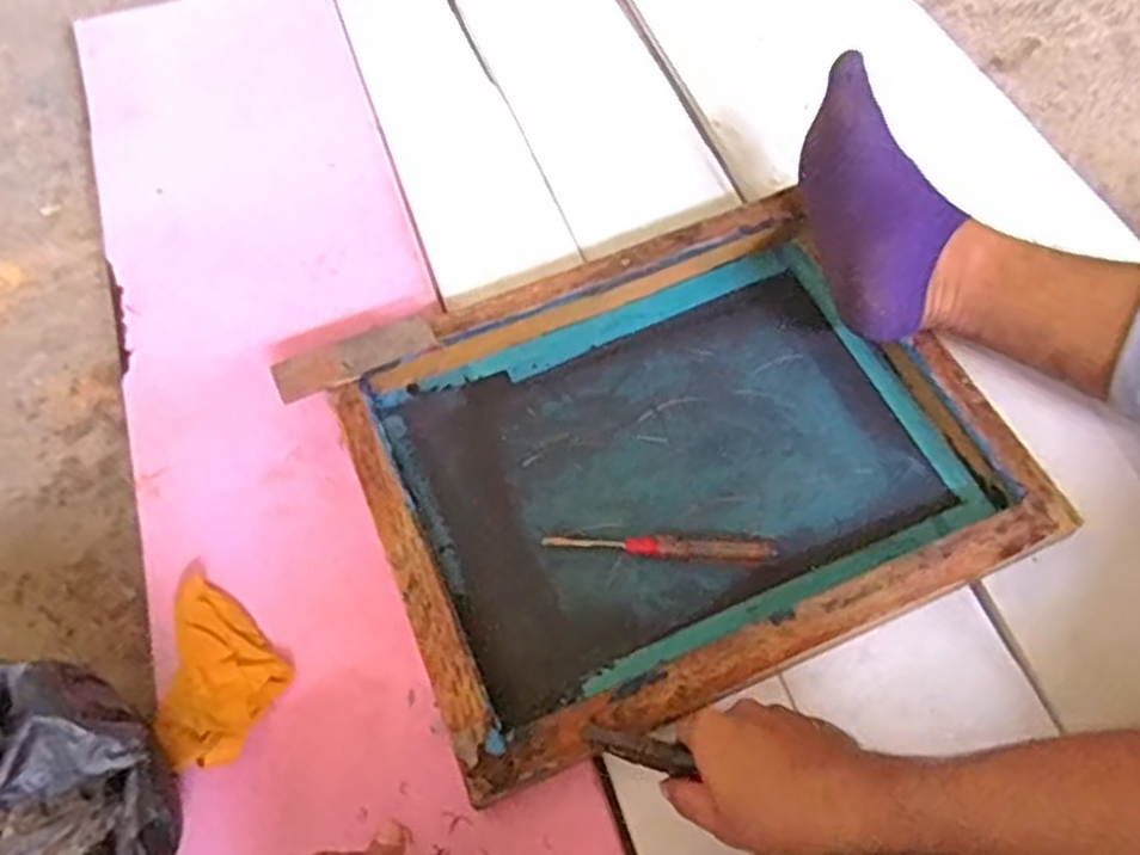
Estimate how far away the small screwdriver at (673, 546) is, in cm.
64.3
